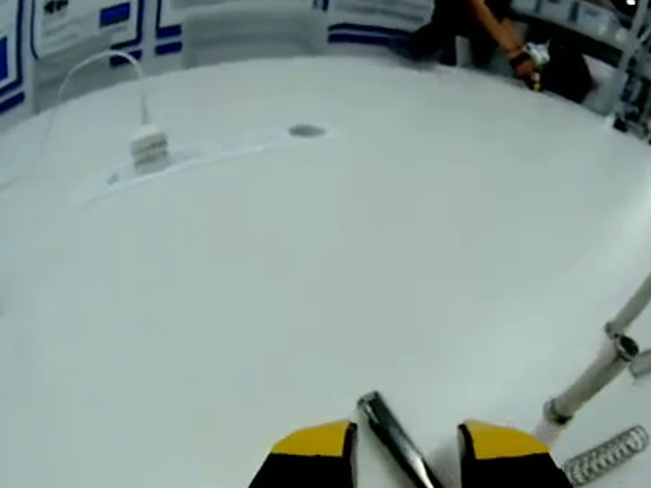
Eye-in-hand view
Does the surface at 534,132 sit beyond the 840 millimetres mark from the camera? no
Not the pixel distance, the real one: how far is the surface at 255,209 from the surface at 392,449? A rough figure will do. It comes to 180 millimetres.
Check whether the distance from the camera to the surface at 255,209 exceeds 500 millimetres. no
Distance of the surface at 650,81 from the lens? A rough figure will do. About 1677 millimetres.
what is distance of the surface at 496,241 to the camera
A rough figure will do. 224 millimetres.
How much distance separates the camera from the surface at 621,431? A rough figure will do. 101 millimetres from the camera.
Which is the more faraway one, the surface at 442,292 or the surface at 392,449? The surface at 442,292.
